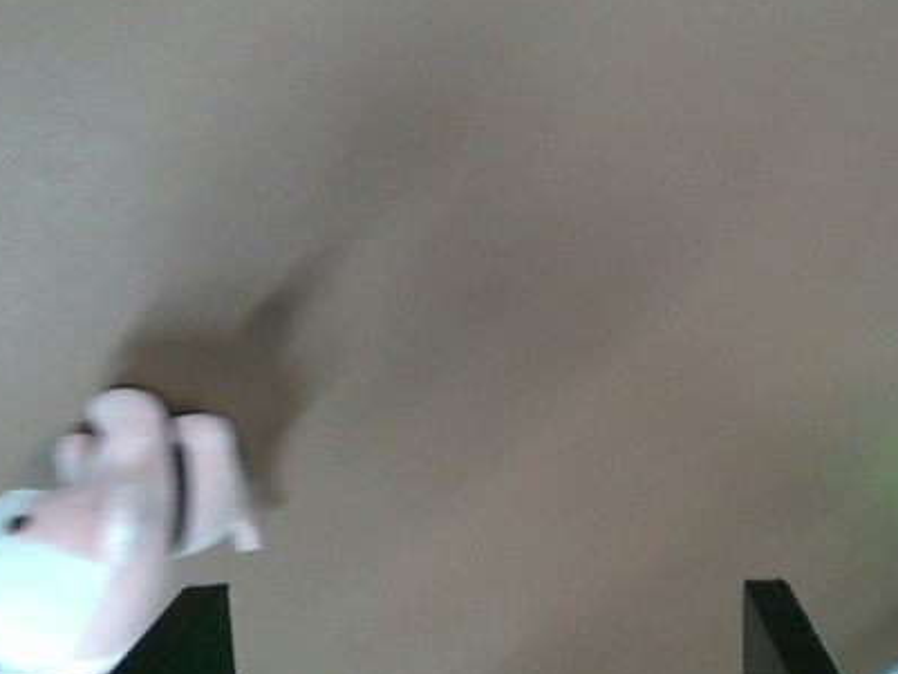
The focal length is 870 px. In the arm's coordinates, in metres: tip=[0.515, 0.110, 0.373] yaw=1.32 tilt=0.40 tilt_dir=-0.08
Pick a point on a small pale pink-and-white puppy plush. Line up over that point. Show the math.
Small pale pink-and-white puppy plush: pixel (50, 578)
Where the gripper would land: (468, 60)
Offset right in the image ≈ -0.234 m
Offset up in the image ≈ -0.224 m
Image right, in the arm's axes = (cos(yaw), sin(yaw)) = (cos(1.32), sin(1.32)) = (0.248, 0.969)
Image up, in the arm's axes = (-sin(yaw), cos(yaw)) = (-0.969, 0.248)
Move = offset right * image right + offset up * image up = -0.234 * (0.248, 0.969) + (-0.224) * (-0.969, 0.248) = (0.159, -0.282) m
Target = tip + move = (0.515, 0.110) + (0.159, -0.282) = (0.674, -0.172) m
Distance to move = sqrt(0.159^2 + (-0.282)^2) = 0.324 m
Already lined up (within 0.02 m)? 0.324 >= 0.02, so no
